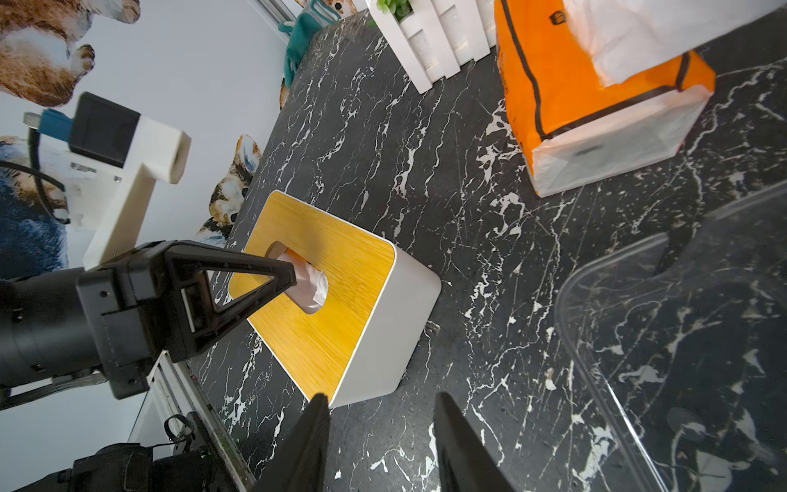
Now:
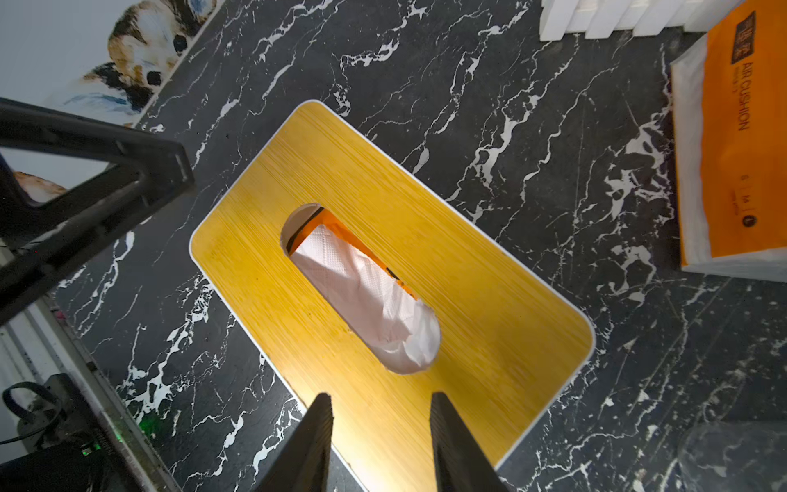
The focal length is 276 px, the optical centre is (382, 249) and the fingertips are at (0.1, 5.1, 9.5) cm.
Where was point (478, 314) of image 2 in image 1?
[343, 264]
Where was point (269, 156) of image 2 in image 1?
[257, 226]
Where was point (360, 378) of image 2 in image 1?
[297, 326]
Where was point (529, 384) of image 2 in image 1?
[367, 292]
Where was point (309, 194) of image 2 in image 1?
[272, 238]
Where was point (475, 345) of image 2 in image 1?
[342, 282]
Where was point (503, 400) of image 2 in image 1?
[356, 306]
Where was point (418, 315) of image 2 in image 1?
[319, 279]
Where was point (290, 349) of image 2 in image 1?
[277, 335]
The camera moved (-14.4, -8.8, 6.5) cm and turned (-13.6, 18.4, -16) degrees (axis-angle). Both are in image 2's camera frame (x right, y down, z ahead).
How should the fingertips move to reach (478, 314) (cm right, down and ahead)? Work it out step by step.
Same point in image 1: (343, 264)
Lens distortion: small
Corrected for the turn = (343, 264) rotated by (13.6, -18.4, 16) degrees = (250, 170)
Parallax in x = 250 - 478 = -228 px
Pixels from centre = 250 - 382 = -132 px
Depth = (focal length * move right - pixels from centre * move ahead) / parallax = (276 * (-14.4) - (-132) * 6.5) / (-228) = (-3974.4 - (-858)) / (-228) = -3116.4 / (-228) = 13.7 cm
Right of the camera ≈ 4.8 cm
Down from the camera ≈ 3.0 cm
Offset = (right, down, depth) - fingertips = (4.8, 3.0, 13.7) - (0.1, 5.1, 9.5) = (4.7, -2.1, 4.2) cm
Between the fingers? no
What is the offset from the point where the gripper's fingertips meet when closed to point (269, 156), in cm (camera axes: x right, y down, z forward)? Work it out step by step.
Same point in image 1: (257, 226)
Lens distortion: small
Corrected for the turn = (257, 226) rotated by (13.6, -18.4, 16) degrees = (139, 82)
Parallax in x = 139 - 269 = -130 px
Pixels from centre = 139 - 382 = -243 px
Depth = (focal length * move right - pixels from centre * move ahead) / parallax = (276 * (-14.4) - (-243) * 6.5) / (-130) = (-3974.4 - (-1579.5)) / (-130) = -2394.9 / (-130) = 18.4 cm
Right of the camera ≈ -7.5 cm
Down from the camera ≈ -5.8 cm
Offset = (right, down, depth) - fingertips = (-7.5, -5.8, 18.4) - (0.1, 5.1, 9.5) = (-7.6, -10.9, 8.9) cm
Between the fingers? no
